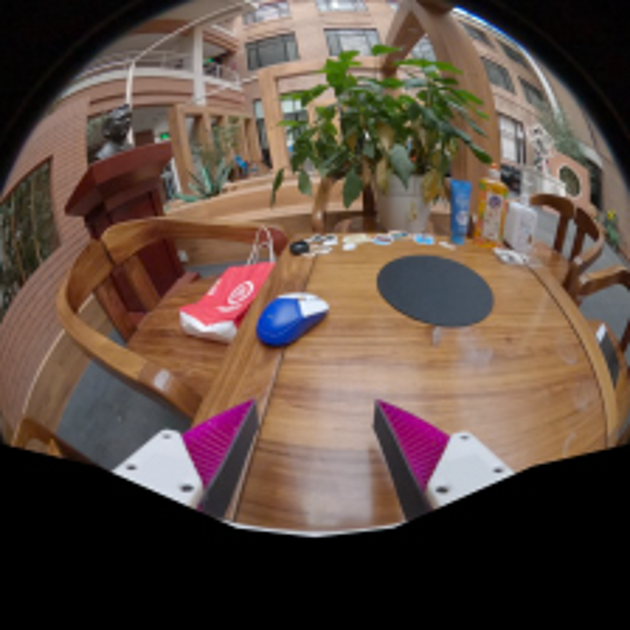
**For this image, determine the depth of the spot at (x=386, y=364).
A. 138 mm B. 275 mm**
B. 275 mm

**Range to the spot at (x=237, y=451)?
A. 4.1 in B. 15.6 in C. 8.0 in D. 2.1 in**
A. 4.1 in

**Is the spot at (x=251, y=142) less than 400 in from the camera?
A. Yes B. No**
A. Yes

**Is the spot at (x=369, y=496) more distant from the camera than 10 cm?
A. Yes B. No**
A. Yes

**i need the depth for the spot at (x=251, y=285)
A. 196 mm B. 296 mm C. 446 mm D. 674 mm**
D. 674 mm

